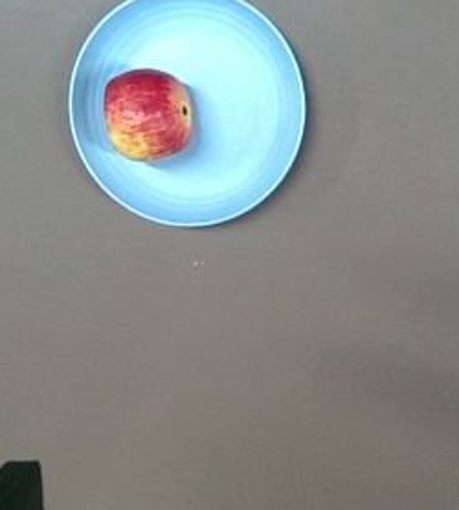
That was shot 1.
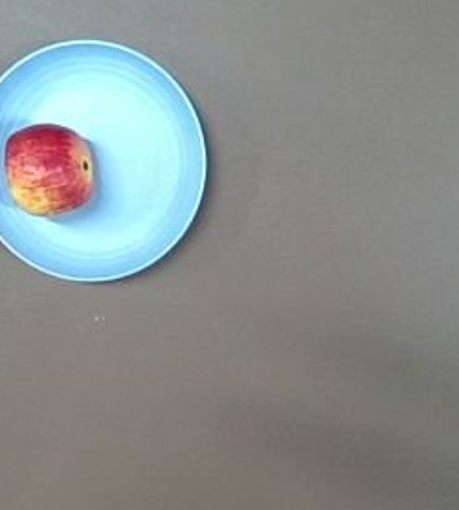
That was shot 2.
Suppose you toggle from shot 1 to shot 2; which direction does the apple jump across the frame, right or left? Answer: left
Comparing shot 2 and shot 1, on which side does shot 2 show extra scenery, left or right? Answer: right
